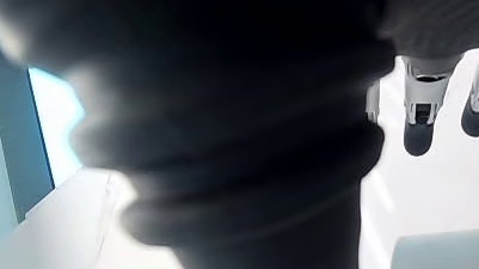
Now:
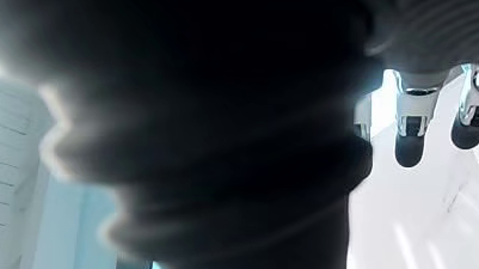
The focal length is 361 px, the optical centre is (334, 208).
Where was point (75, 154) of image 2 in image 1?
on the gripper
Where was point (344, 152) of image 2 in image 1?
on the gripper
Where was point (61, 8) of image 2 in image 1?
on the gripper
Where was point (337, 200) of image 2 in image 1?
on the gripper
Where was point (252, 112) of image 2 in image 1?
on the gripper
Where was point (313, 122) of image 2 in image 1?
on the gripper
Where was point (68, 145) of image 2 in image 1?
on the gripper
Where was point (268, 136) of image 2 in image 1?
on the gripper
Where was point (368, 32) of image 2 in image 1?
on the gripper
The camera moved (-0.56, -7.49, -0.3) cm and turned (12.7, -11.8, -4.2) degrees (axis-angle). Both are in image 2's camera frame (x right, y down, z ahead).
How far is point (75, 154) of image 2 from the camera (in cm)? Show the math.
Same point in image 1: it moves with the camera, so can't triangulate
Depth by eye ≈ 5.2 cm
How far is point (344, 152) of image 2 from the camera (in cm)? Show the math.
Same point in image 1: it moves with the camera, so can't triangulate
Depth by eye ≈ 6.0 cm
